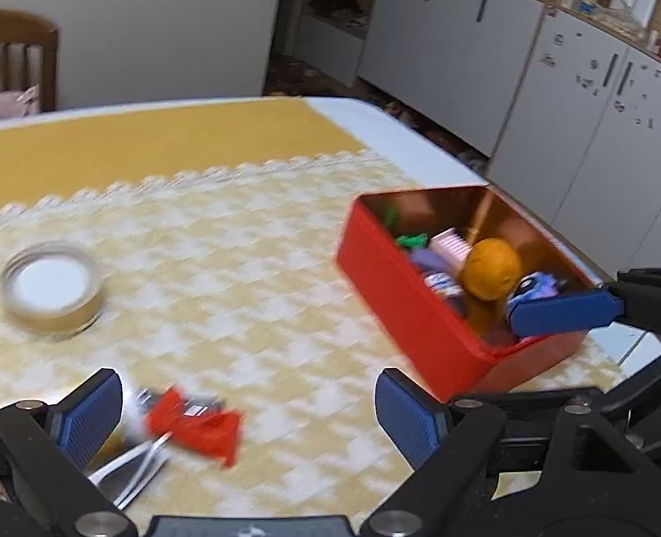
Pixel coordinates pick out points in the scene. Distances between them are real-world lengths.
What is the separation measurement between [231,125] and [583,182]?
1.798 m

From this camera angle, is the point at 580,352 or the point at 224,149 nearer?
the point at 580,352

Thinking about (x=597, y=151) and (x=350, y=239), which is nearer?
(x=350, y=239)

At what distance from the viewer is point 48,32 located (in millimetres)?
804

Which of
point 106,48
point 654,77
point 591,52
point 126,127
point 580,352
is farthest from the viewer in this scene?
point 591,52

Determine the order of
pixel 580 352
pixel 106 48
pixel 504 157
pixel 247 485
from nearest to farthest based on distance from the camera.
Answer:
pixel 247 485
pixel 580 352
pixel 106 48
pixel 504 157

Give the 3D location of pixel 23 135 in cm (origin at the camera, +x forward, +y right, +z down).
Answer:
(47.3, -34.0, -15.1)

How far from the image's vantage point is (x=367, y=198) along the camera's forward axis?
41.8cm

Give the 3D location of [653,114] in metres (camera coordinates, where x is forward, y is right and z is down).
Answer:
(1.600, 1.292, -0.575)

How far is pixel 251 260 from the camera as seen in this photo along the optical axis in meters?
0.414

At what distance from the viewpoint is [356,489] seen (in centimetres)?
27.9

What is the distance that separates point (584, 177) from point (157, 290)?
2010 millimetres

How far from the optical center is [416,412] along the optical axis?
0.117 meters

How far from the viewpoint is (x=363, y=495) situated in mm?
277

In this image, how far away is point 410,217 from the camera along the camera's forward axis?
469 millimetres

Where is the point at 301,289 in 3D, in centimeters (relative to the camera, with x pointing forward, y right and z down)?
(40.3, -2.3, 1.7)

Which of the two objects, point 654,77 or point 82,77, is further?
point 654,77

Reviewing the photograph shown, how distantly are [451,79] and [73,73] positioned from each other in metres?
1.797

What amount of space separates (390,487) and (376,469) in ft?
0.049

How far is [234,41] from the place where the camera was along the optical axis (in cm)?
133.2

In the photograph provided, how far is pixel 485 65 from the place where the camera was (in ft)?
6.984

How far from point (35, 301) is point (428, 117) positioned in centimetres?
248.9

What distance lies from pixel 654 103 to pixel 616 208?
46.1 cm
